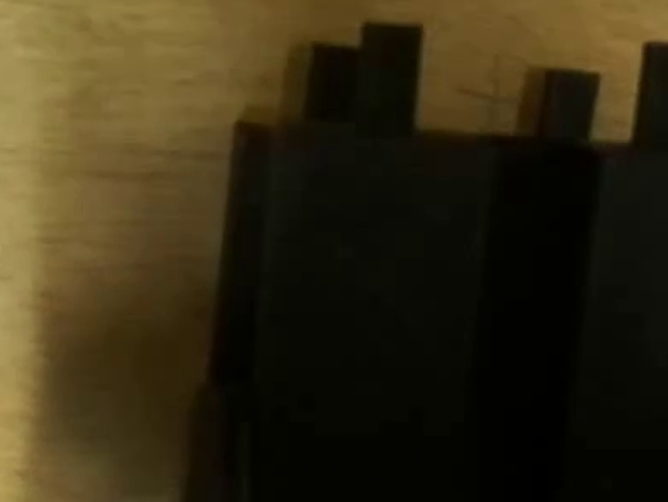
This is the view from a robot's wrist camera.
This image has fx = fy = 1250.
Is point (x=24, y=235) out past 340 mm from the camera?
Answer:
nope
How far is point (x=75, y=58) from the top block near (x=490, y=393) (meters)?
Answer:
roughly 0.076 m
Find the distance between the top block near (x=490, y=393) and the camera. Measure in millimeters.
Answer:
roughly 163 mm
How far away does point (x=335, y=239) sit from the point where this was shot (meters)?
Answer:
roughly 0.151 m
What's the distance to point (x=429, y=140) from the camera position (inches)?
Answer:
roughly 5.9 in
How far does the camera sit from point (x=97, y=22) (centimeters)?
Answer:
roughly 17.9 cm
